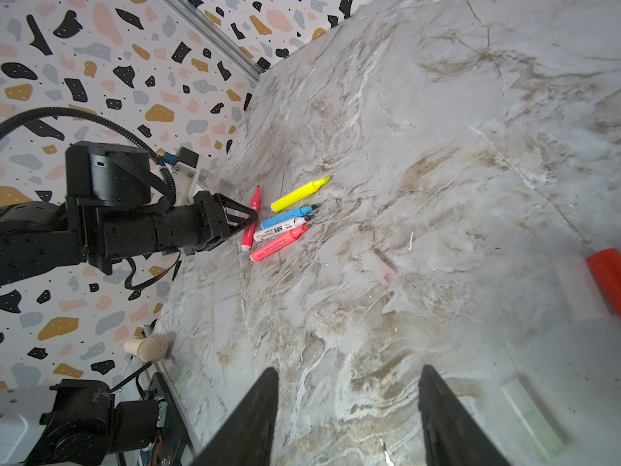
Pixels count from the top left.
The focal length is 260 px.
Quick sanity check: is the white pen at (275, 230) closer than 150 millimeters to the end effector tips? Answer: No
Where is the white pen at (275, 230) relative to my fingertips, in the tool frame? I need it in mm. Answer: The gripper should go 112 millimeters left, 84 millimeters down and 284 millimeters forward.
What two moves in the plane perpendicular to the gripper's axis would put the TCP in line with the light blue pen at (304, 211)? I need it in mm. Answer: You'd move 65 millimeters left and 50 millimeters down.
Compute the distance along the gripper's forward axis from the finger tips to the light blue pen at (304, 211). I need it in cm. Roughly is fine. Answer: Estimated 27 centimeters.
